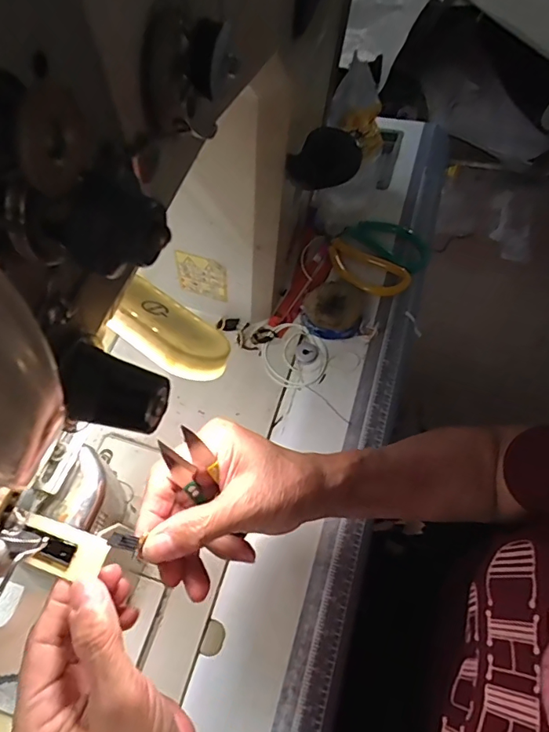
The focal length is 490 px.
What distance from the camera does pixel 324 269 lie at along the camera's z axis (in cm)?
54.9

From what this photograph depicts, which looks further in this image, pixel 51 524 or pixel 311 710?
pixel 311 710

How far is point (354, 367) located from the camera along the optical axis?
1.604 feet

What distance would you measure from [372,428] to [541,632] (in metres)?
0.220

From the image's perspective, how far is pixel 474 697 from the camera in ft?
0.977

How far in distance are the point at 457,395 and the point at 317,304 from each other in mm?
1073

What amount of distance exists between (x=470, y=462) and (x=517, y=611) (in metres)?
0.099

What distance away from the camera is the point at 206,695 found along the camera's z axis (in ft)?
1.185

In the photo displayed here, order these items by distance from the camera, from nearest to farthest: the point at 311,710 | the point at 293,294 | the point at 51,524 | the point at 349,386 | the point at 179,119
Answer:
1. the point at 179,119
2. the point at 51,524
3. the point at 311,710
4. the point at 349,386
5. the point at 293,294

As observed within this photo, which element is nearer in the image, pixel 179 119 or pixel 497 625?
pixel 179 119

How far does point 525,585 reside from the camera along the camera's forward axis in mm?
288

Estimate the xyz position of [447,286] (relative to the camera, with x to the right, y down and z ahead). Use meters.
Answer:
(0.536, -0.247, 1.525)

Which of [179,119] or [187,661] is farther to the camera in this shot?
[187,661]

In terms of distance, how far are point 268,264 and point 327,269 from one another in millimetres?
138

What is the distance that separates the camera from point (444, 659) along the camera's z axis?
21.62 inches

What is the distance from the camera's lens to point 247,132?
1.019ft

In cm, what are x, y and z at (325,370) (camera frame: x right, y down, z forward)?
(5.0, 0.4, 48.8)

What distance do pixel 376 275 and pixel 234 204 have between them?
0.229 meters

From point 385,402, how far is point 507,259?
3.860ft

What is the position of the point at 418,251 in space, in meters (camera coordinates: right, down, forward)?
(0.159, -0.126, 0.542)

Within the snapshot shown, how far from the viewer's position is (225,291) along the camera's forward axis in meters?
0.470

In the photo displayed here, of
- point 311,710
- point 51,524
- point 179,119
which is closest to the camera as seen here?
point 179,119

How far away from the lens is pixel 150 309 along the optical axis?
0.215 meters
